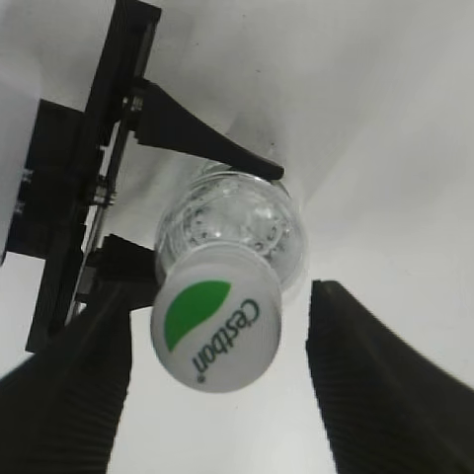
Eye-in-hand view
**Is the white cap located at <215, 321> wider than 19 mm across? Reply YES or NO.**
YES

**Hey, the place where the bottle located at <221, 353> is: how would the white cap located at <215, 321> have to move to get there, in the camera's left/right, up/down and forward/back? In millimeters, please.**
Right 1 mm, down 7 mm and back 0 mm

